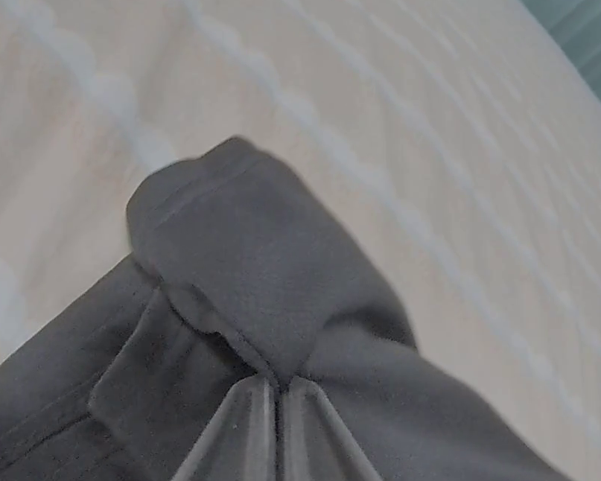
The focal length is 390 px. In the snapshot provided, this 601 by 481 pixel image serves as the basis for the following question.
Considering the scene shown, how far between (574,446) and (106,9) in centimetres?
38.9

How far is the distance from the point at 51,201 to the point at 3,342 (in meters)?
0.047

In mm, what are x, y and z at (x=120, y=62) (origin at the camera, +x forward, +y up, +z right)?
(142, 74, -77)

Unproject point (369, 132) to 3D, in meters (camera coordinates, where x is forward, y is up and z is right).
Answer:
(0.217, 0.062, 0.040)

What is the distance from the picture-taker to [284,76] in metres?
0.195

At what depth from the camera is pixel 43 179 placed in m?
0.112

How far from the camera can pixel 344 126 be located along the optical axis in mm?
206

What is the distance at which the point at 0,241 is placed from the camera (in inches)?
3.88

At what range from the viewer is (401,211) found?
0.206m

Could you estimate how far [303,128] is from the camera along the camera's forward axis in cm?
18.9

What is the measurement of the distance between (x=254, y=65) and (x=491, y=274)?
0.626 feet

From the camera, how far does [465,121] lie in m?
0.296

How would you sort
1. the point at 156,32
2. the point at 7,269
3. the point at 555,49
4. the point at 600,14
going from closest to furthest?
the point at 7,269, the point at 156,32, the point at 555,49, the point at 600,14

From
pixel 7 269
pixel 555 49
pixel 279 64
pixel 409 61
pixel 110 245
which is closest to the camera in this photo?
pixel 7 269

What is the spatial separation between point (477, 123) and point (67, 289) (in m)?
0.321

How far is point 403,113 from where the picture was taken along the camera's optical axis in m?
0.246

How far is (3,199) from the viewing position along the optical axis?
0.335 feet

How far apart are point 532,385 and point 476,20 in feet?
1.558

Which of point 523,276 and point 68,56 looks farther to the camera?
point 523,276

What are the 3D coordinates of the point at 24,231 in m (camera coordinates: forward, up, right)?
(0.104, 0.000, -0.085)

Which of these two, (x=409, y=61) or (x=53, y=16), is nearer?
(x=53, y=16)

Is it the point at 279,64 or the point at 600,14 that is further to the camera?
the point at 600,14

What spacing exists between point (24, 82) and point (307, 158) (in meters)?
0.128
